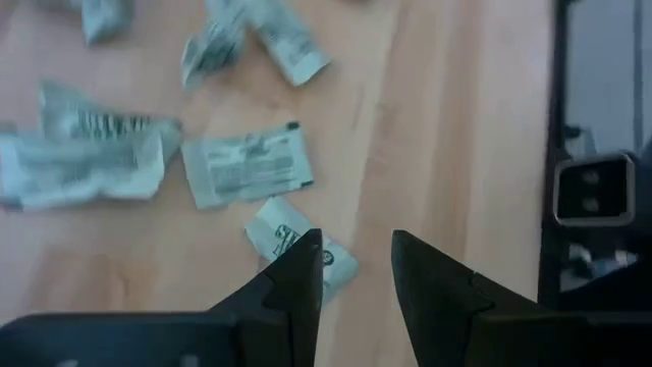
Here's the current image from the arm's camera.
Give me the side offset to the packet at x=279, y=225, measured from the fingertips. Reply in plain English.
Should be 3.5 centimetres to the left.

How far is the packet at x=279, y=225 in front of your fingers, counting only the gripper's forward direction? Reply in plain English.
5.3 centimetres.

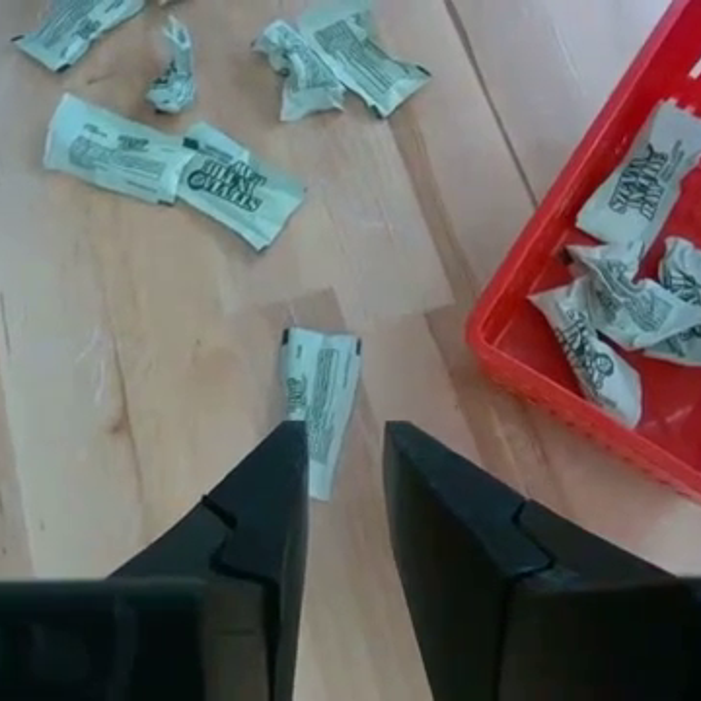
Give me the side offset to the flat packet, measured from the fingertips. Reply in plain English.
Should be 0.4 centimetres to the left.

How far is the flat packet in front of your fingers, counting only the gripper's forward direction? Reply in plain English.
11.6 centimetres.

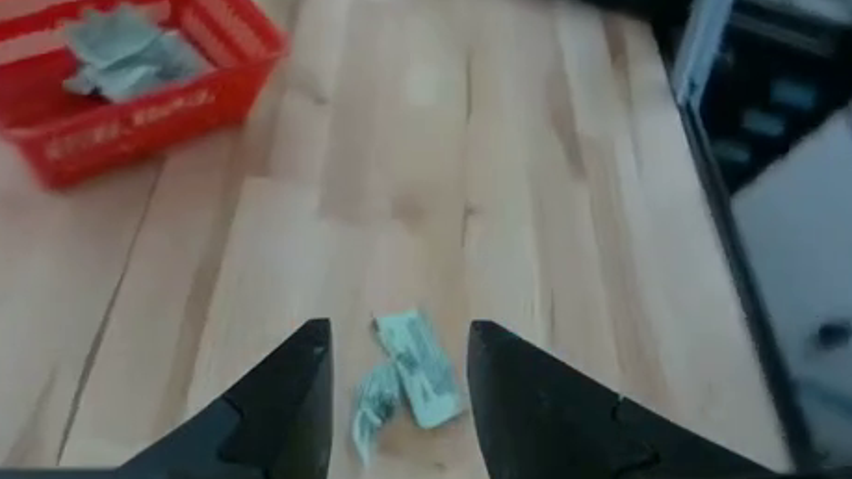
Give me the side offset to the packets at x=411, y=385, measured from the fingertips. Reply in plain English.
Should be 1.9 centimetres to the right.

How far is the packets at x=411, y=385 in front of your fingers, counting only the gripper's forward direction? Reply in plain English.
15.2 centimetres.

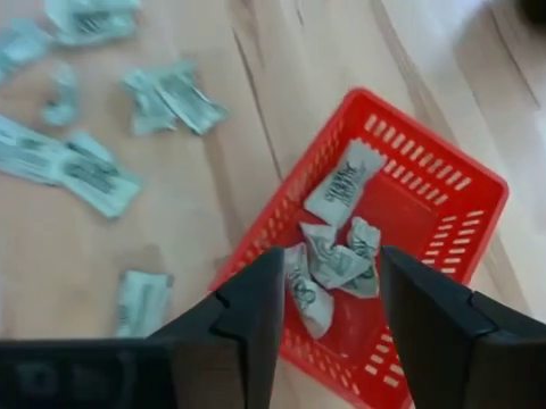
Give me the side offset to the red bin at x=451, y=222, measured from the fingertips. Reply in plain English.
Should be 8.8 centimetres to the right.

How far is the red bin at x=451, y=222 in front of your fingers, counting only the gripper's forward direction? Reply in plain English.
13.5 centimetres.

